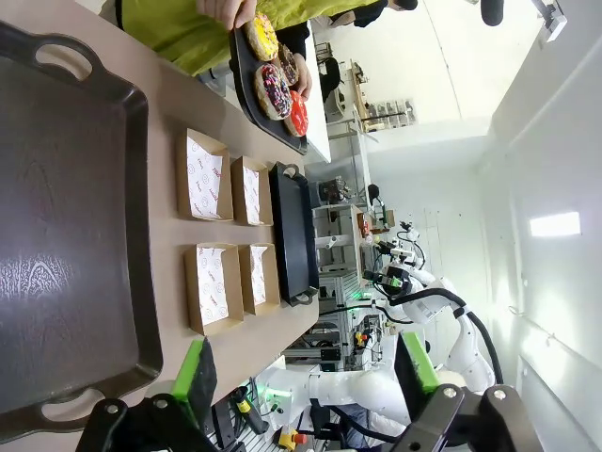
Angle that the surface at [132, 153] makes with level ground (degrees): 62
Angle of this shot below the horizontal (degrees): 18
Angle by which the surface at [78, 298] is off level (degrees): 1
